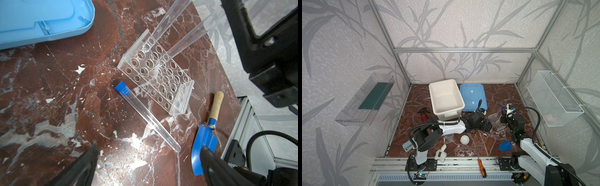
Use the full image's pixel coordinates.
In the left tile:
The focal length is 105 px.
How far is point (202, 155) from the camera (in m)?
0.09
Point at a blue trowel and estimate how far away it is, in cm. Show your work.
Location: (205, 138)
Edge pixels: (195, 175), (221, 91)
Span in the image = √((221 − 195)² + (175 − 91)²) = 88 px
True span ≈ 21.0 cm
Depth = focal length × true span ÷ span in the image = 105 × 21.0 ÷ 88 = 25.1 cm
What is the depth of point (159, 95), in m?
0.21
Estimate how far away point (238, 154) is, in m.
0.29
